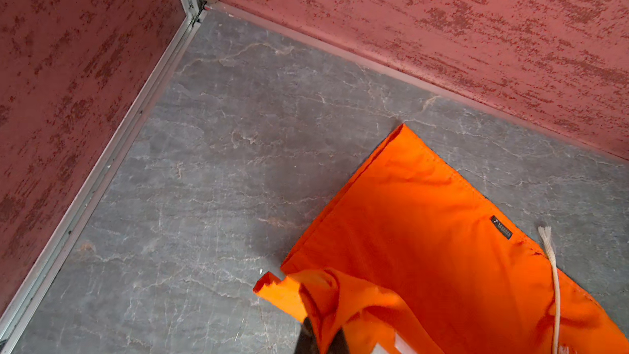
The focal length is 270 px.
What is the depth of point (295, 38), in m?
0.494
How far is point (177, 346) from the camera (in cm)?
33.0
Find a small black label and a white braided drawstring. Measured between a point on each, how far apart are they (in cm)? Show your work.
Small black label: pixel (502, 226), depth: about 43.6 cm
White braided drawstring: pixel (556, 294), depth: about 40.4 cm
Gap across the image: about 10.8 cm
Depth gap = 43.6 - 40.4 = 3.2 cm
Straight-line distance = sqrt(gap across the image^2 + depth gap^2) = sqrt(10.8^2 + 3.2^2) = 11.3 cm
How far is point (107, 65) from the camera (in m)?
0.388
